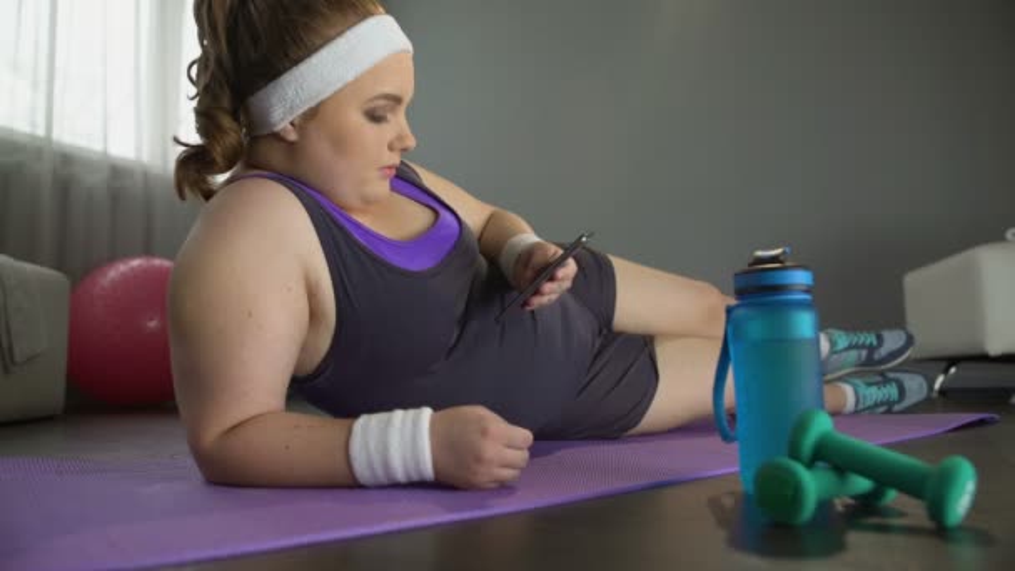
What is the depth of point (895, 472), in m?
0.61
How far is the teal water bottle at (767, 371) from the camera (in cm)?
68.2
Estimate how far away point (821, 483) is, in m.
0.61
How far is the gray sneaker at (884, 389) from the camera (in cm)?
149.4
